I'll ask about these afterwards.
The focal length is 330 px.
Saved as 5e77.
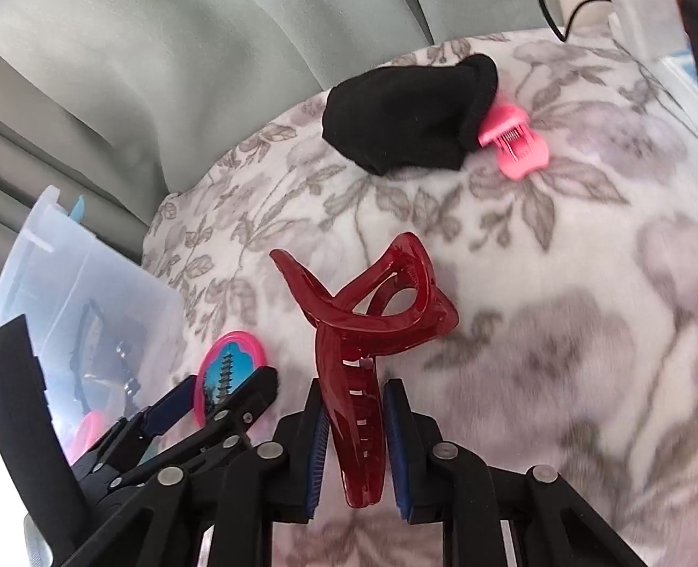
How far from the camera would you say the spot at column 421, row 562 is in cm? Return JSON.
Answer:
{"result_cm": 8.9}
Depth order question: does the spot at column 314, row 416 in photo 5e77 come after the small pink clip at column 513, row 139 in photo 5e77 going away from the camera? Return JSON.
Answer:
{"result": false}
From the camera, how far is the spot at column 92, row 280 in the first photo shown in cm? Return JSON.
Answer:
{"result_cm": 19.4}
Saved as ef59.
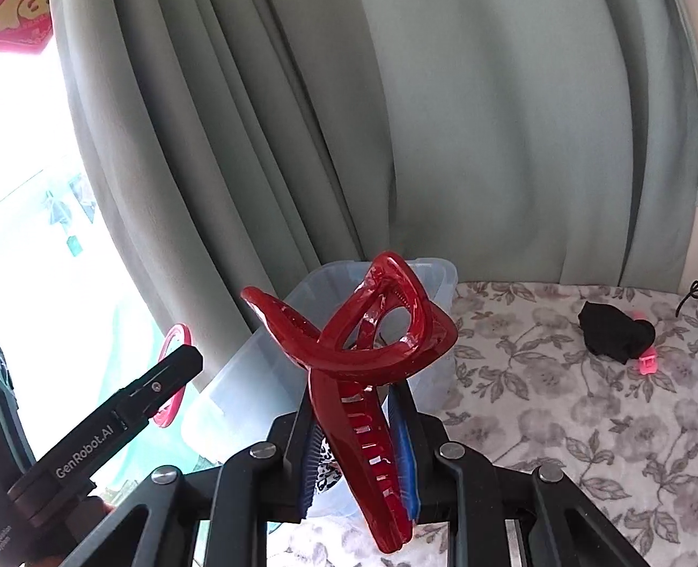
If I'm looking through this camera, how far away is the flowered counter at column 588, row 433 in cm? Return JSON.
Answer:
{"result_cm": 27.1}
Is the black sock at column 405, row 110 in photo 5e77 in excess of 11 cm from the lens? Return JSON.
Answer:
{"result": true}
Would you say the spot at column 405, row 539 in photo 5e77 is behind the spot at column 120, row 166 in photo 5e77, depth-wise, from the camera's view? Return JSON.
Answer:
{"result": false}
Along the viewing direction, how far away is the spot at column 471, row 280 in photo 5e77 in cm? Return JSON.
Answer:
{"result_cm": 13.5}
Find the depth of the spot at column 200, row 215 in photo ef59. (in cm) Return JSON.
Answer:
{"result_cm": 34.2}
